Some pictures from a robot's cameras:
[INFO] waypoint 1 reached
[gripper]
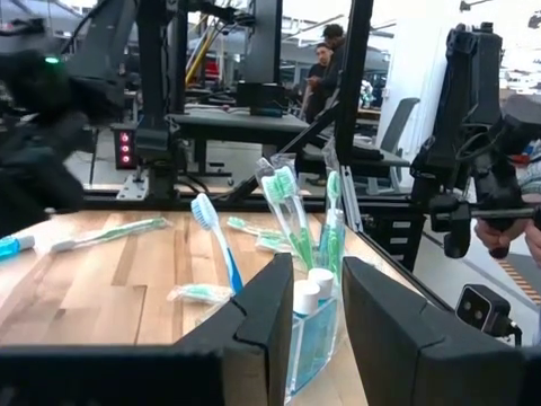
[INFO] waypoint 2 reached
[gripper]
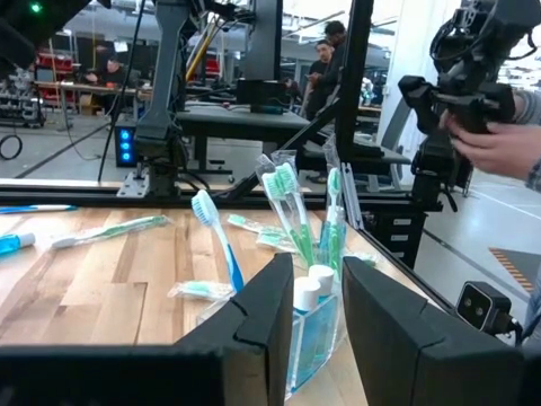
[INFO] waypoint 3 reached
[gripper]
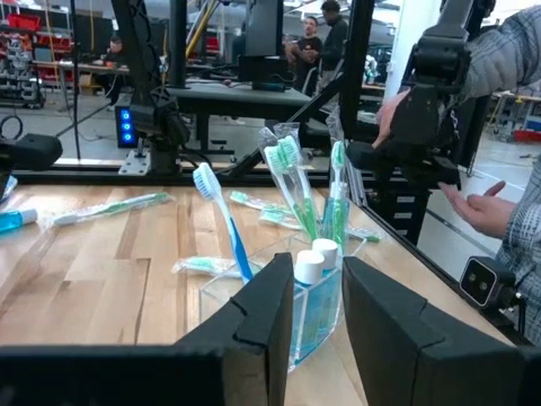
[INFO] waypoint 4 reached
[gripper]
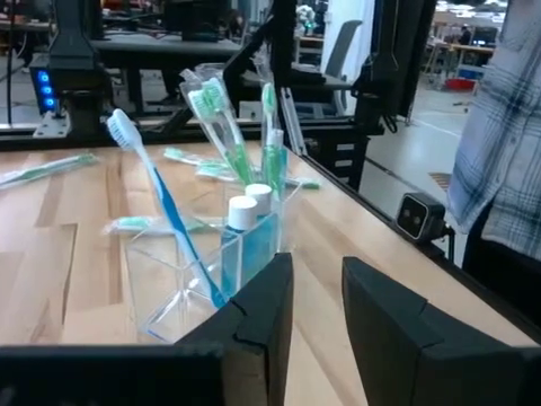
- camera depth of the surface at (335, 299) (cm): 32.2
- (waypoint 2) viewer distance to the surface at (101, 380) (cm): 3.7
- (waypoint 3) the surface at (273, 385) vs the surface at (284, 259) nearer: surface at (273, 385)
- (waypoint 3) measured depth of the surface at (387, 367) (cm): 7.0
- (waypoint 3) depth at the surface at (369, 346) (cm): 8.0
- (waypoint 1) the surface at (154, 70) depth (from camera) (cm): 57.6
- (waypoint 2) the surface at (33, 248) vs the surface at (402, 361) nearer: surface at (402, 361)
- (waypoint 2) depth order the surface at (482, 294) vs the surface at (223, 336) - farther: surface at (482, 294)
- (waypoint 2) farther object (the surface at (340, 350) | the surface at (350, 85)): surface at (350, 85)
